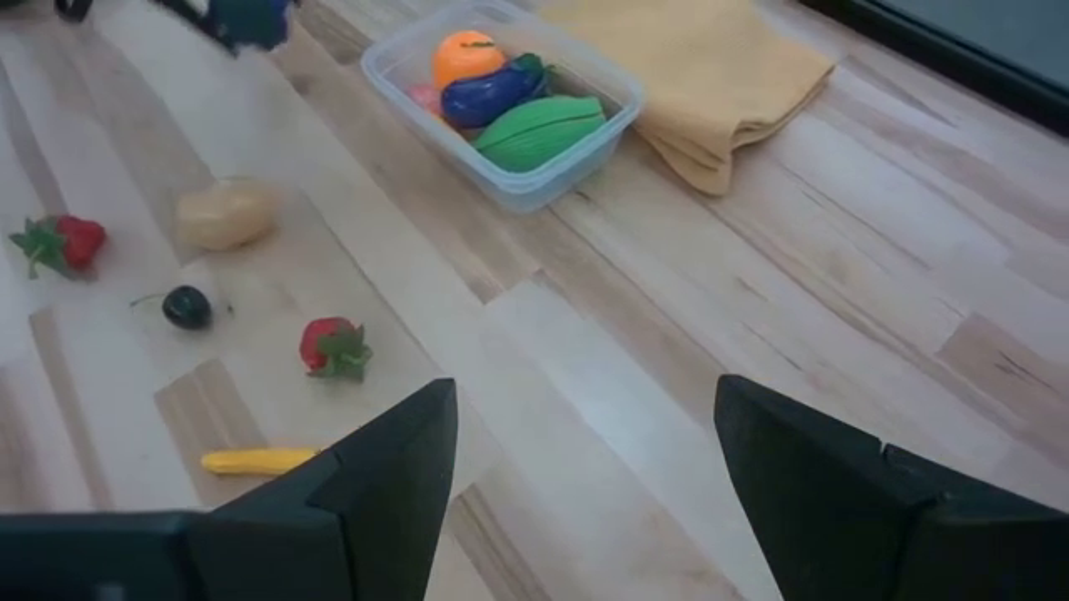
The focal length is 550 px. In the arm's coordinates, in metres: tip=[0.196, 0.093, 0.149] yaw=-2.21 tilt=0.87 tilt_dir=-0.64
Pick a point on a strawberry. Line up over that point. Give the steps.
Strawberry: at (336, 353)
Where the gripper would land: (557, 520)
Offset right in the picture ≈ -0.115 m
Offset up in the picture ≈ 0.080 m
Picture right, in the arm's axes = (cos(yaw), sin(yaw)) = (cos(-2.21), sin(-2.21)) = (-0.597, -0.803)
Picture up, in the arm's axes = (-sin(yaw), cos(yaw)) = (0.803, -0.597)
Move = offset right * picture right + offset up * picture up = -0.115 * (-0.597, -0.803) + 0.080 * (0.803, -0.597) = (0.133, 0.045) m
New position = tip + move = (0.196, 0.093) + (0.133, 0.045) = (0.329, 0.138) m
Distance to move = sqrt(0.133^2 + 0.045^2) = 0.140 m
Already lined up (within 0.02 m)? 0.140 >= 0.02, so no
